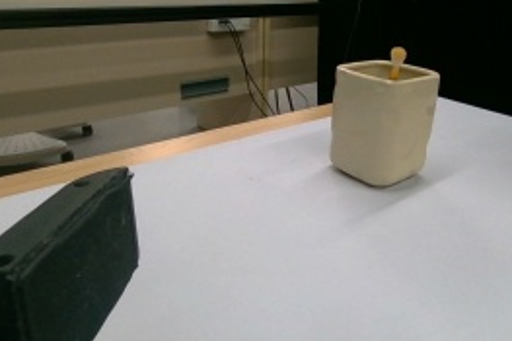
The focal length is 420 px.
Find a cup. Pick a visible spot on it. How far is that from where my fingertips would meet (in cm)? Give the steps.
Where the fingertips would meet: at (322, 186), depth ≈ 11.4 cm
Cup: at (382, 106), depth ≈ 37.8 cm
Forward = object depth − fingertip depth = 37.8 − 11.4 = 26.4 cm
Right of the fingertips ≈ 7.6 cm
Down from the fingertips ≈ -5.4 cm
Total distance = √(forward² + right² + down²) = √(26.4² + 7.6² + (-5.4)²) = 28.0 cm
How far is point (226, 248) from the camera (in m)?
0.320
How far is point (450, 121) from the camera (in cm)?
61.8
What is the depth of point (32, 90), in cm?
129.3
